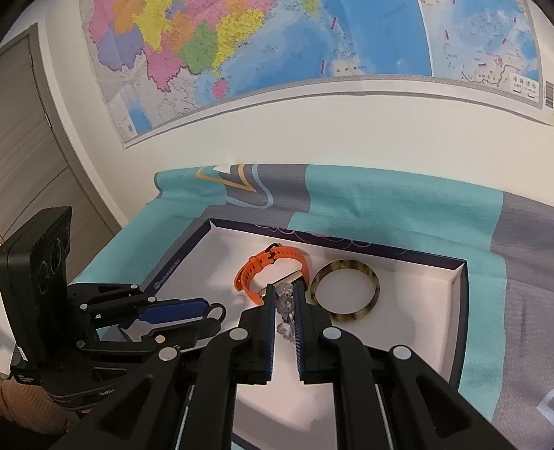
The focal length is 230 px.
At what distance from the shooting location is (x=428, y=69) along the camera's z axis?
14.4 cm

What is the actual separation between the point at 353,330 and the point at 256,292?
0.099 meters

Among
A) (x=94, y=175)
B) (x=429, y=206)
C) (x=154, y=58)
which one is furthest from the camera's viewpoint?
(x=94, y=175)

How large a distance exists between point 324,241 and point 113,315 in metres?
0.202

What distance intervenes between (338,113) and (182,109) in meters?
0.286

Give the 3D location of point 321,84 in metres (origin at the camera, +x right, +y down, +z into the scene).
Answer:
(0.049, -0.160, 0.219)

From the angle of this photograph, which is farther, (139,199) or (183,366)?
(139,199)

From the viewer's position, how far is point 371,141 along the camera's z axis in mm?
235

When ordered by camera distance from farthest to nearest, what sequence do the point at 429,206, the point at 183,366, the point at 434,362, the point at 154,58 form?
the point at 154,58
the point at 429,206
the point at 434,362
the point at 183,366

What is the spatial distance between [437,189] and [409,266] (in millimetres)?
103

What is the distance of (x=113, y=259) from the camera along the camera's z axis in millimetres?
358

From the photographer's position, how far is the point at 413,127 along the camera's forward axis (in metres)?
0.195

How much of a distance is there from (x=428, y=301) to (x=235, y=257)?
20.4 centimetres

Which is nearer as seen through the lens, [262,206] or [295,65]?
[295,65]

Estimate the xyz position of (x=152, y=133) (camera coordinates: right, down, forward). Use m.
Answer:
(-0.297, -0.220, 0.455)

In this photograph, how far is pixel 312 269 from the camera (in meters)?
0.215

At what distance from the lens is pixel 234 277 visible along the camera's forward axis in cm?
23.4

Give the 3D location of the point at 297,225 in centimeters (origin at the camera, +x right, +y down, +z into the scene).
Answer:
(2.4, 0.0, 26.8)

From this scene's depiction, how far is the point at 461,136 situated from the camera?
0.545ft

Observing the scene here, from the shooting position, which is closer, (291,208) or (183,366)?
(183,366)

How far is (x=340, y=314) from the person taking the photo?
165 mm

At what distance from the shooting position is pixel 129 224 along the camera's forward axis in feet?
1.457

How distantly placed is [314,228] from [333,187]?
0.205 ft
